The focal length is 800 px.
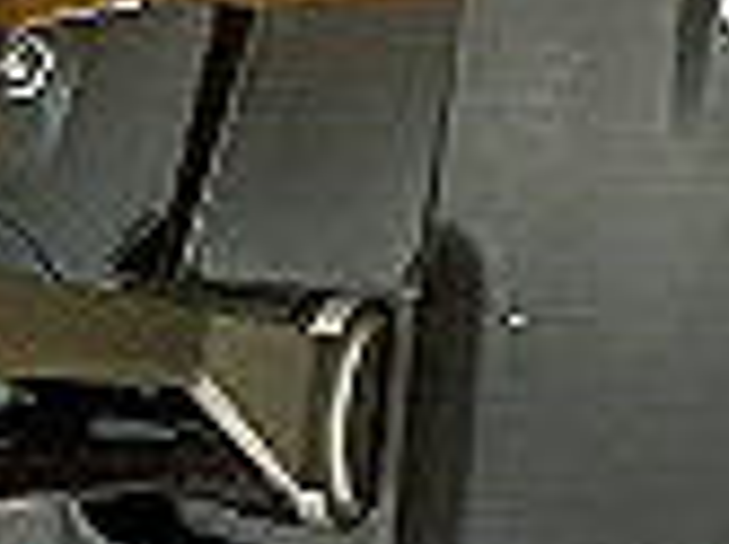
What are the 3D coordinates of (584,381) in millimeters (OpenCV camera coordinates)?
(112, 56, 425)

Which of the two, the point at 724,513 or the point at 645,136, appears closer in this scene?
the point at 724,513

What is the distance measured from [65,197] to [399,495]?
13.65 inches

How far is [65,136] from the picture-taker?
60.4 centimetres

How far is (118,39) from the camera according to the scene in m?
0.612

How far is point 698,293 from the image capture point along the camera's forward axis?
0.424 m

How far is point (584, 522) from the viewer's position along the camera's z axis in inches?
16.05

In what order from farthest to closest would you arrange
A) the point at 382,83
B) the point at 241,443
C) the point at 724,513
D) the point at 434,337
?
the point at 382,83 > the point at 434,337 > the point at 724,513 > the point at 241,443

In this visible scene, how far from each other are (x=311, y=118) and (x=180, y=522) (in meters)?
0.294

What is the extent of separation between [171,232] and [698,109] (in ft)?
1.104

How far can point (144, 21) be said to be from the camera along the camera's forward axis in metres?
0.606

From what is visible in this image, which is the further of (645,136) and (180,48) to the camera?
(180,48)

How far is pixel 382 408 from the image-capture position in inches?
16.23

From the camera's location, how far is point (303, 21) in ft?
1.993

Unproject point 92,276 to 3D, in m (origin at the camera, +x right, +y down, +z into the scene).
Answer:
(-0.196, 0.003, 0.553)

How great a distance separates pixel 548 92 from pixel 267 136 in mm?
208

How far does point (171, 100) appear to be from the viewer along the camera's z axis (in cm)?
57.3

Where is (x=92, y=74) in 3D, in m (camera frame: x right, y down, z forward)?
(-0.217, -0.159, 0.611)

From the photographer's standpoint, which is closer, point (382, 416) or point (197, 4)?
point (382, 416)

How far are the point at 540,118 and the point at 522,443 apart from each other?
0.185 metres

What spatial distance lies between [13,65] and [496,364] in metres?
0.463

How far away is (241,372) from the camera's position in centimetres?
33.4

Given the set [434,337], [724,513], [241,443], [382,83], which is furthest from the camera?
[382,83]
